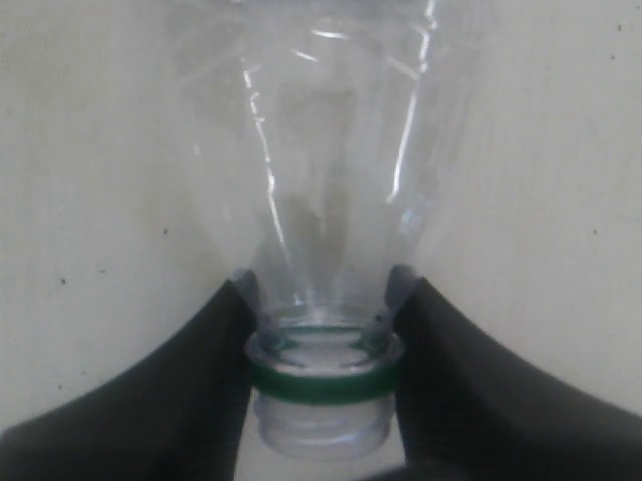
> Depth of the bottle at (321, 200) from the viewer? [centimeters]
12.9
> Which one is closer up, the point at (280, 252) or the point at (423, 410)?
point at (423, 410)
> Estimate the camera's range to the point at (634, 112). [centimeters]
12.7
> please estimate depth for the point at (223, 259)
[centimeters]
13.0
